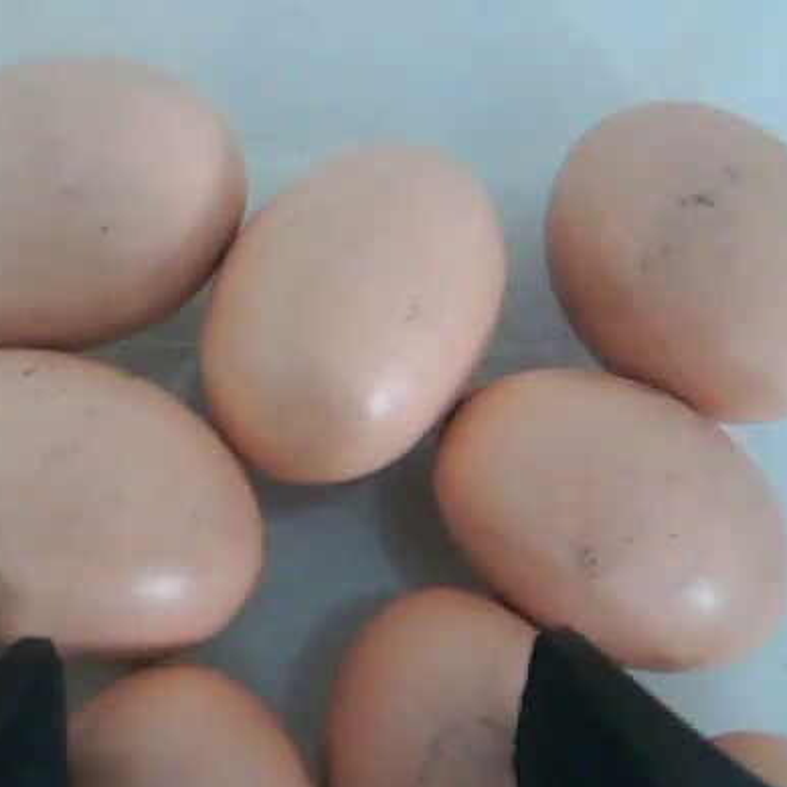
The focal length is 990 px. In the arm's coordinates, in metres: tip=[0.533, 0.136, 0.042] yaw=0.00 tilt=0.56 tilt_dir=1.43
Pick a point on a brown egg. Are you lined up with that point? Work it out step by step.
Brown egg: pixel (703, 261)
Spot straight below the gripper: (273, 688)
Error right in the image: about 0.055 m
Error up in the image: about 0.061 m
Image right, in the arm's axes = (cos(yaw), sin(yaw)) = (cos(0.00), sin(0.00)) = (1.000, 0.000)
Image up, in the arm's axes = (-sin(yaw), cos(yaw)) = (0.000, 1.000)
Move = error right * image right + error up * image up = 0.055 * (1.000, 0.000) + 0.061 * (0.000, 1.000) = (0.055, 0.061) m
New position = tip + move = (0.533, 0.136) + (0.055, 0.061) = (0.588, 0.197) m
Distance to move = sqrt(0.055^2 + 0.061^2) = 0.082 m
Lined up (within 0.02 m)? 0.082 >= 0.02, so no
